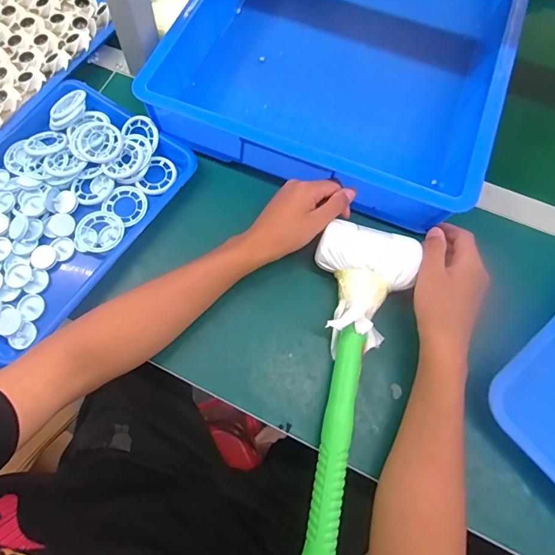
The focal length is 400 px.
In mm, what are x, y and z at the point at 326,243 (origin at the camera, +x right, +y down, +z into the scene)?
(53, -40, 460)

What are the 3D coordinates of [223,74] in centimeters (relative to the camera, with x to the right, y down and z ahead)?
(-8.0, -30.3, 57.0)

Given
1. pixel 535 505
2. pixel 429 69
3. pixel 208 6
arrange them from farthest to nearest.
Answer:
pixel 429 69 > pixel 208 6 > pixel 535 505

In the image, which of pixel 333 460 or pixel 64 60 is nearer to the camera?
pixel 333 460

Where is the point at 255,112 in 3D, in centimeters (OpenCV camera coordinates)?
(-3.3, -23.8, 55.9)

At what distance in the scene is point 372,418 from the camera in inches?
18.12

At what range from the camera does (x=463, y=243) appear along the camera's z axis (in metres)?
0.462

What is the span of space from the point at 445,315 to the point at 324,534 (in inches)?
9.23

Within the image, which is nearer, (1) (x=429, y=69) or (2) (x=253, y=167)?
(2) (x=253, y=167)

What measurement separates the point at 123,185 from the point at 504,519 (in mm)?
554

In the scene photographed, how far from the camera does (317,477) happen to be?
42.1cm

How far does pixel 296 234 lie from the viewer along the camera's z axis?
45.4 cm

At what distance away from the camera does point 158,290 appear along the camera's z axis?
1.377 ft

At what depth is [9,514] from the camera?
12.32 inches

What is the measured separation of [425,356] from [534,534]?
19.6cm

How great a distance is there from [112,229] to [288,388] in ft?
0.932

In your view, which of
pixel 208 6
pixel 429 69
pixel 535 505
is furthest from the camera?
pixel 429 69

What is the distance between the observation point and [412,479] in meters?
0.401

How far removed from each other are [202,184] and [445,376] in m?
0.355

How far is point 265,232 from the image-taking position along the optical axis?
448mm

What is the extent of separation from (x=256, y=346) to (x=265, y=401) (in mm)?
58

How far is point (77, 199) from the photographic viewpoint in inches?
19.25
